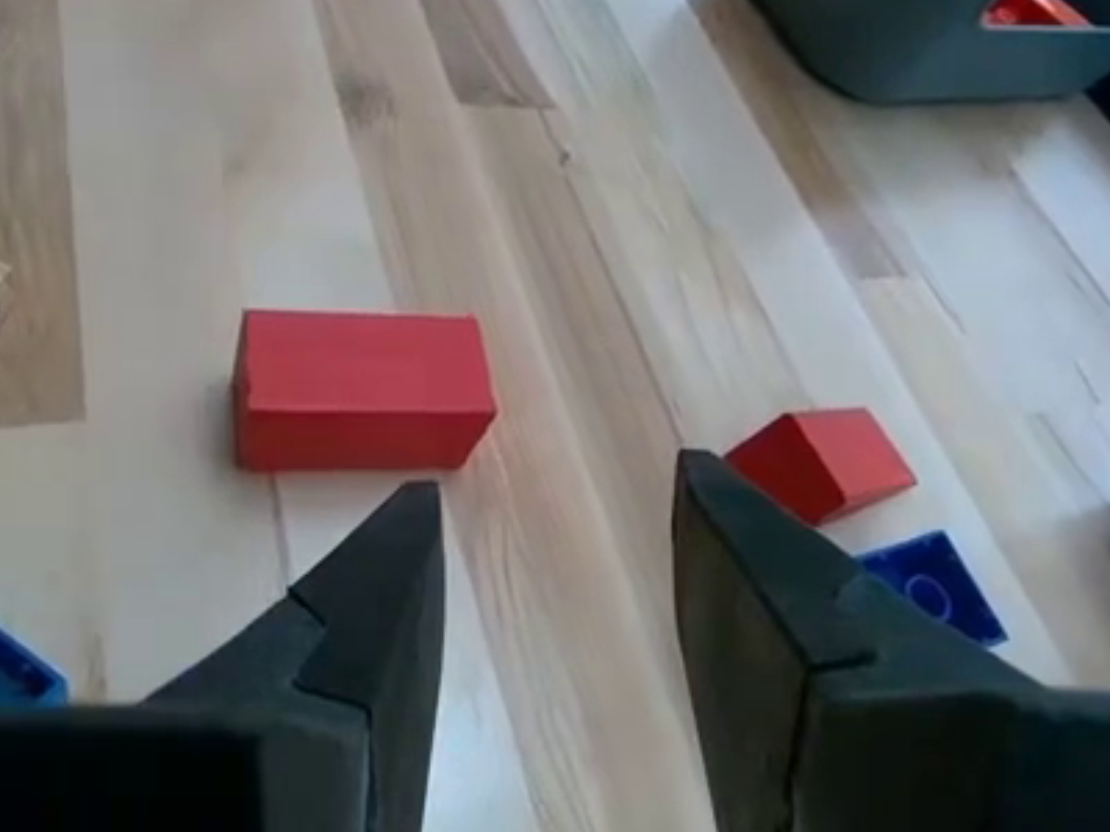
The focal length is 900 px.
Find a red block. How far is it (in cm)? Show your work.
Position in the image: (362, 386)
Endpoints: (234, 391), (492, 391)
Size in pixels = 492 - 234 = 258 px
Actual size ≈ 6.2 cm
Depth = focal length × actual size / size in pixels = 900 × 6.2 / 258 = 21.6 cm
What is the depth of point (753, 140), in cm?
35.9
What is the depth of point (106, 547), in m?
0.20
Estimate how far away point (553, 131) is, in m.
0.33
